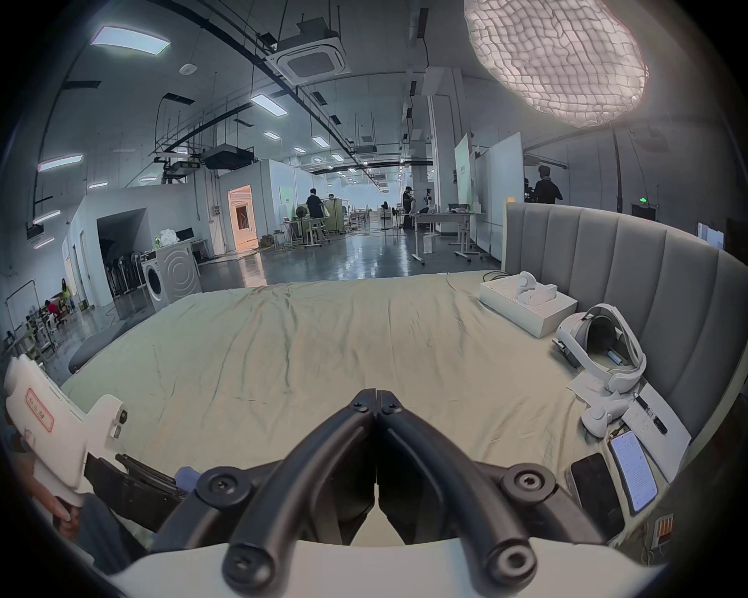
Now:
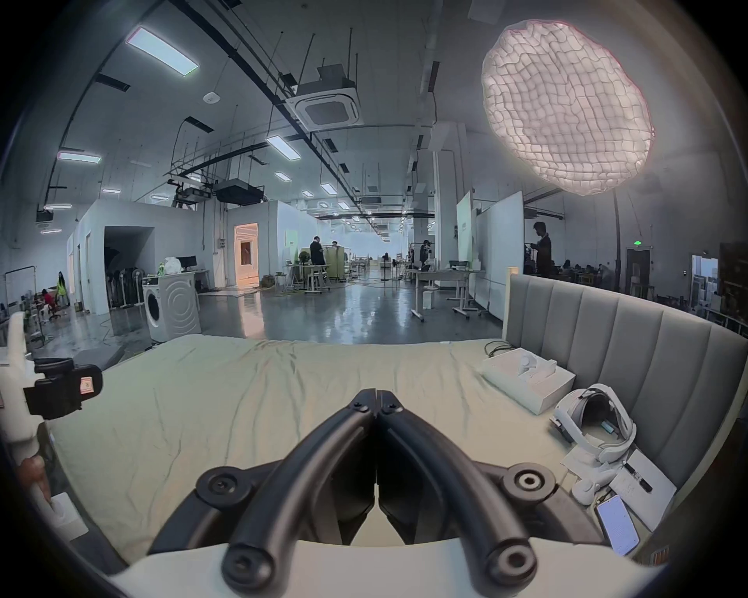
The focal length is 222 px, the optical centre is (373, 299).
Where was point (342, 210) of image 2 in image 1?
[337, 162]
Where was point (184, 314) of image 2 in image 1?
[185, 283]
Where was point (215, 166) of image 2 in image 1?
[200, 135]
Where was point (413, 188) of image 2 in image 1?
[410, 135]
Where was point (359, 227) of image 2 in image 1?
[356, 179]
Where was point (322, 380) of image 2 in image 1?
[315, 312]
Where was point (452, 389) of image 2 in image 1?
[447, 312]
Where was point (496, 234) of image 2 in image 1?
[496, 176]
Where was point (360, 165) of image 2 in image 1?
[352, 115]
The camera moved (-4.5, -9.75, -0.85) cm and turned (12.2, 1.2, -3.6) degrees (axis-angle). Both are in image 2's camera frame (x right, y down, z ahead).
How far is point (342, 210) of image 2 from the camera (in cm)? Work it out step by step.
Match in image 1: (337, 162)
Lens distortion: too large to triangulate
Depth by eye ≈ 739.5 cm
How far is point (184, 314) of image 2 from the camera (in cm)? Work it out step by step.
Match in image 1: (185, 283)
Lens distortion: too large to triangulate
Depth by eye ≈ 209.4 cm
